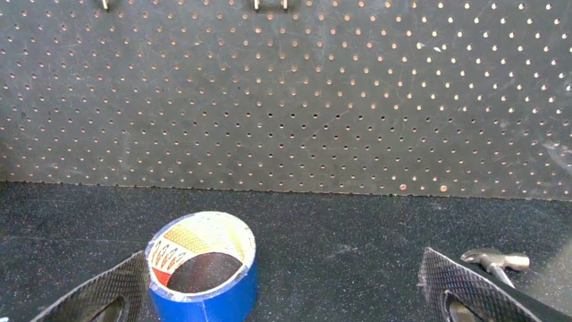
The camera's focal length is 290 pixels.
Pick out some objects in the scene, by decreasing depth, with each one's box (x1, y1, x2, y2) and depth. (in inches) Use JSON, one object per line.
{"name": "metal hammer", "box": [461, 249, 530, 288], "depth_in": 10.6}
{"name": "blue tape roll", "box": [146, 212, 257, 322], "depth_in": 8.5}

